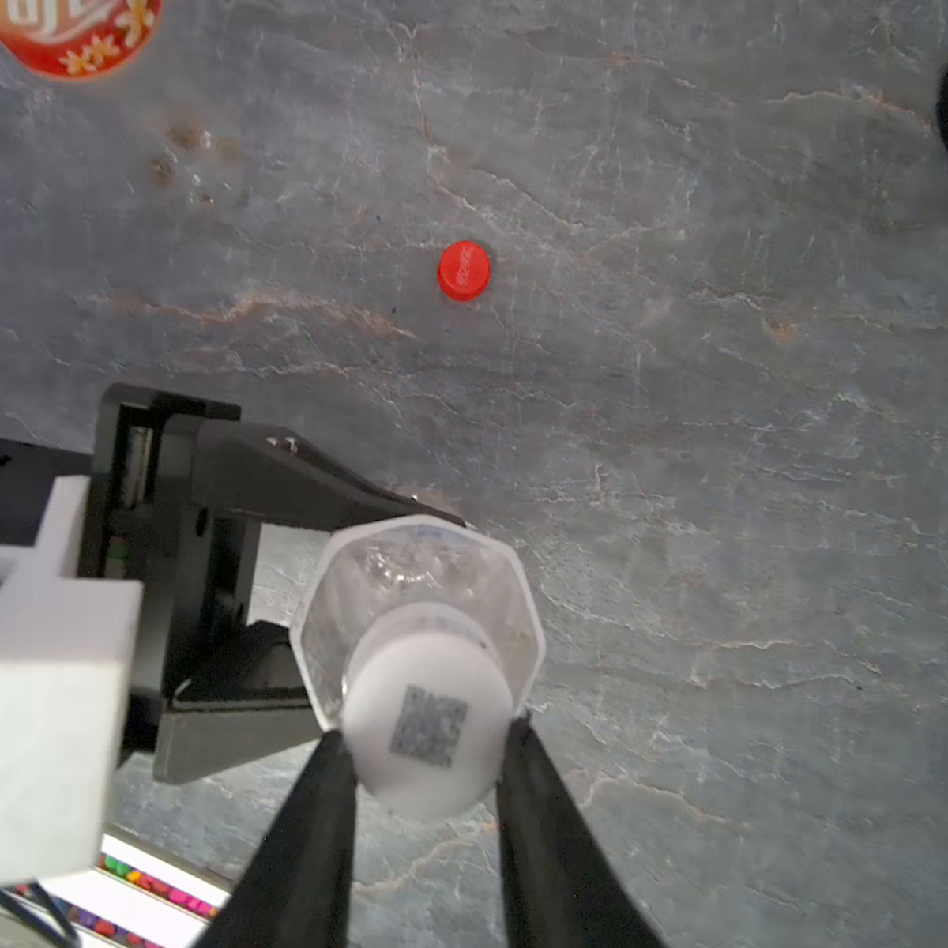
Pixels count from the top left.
A rope from the camera is just long enough to reach the shorter bottle @ (414,626). Would it reach the red cap @ (461,265) too?
(1) yes (2) no
Answer: 2
If a banner gradually covered the image from the top down, which of the shorter bottle @ (414,626) or the red cap @ (461,265) would be hidden first?
(1) the red cap (2) the shorter bottle
Answer: 1
Suppose the wrist-camera picture is spun 180 degrees. Of the red cap @ (461,265) or the shorter bottle @ (414,626), which ends up closer to the image's top?
(1) the shorter bottle (2) the red cap
Answer: 1
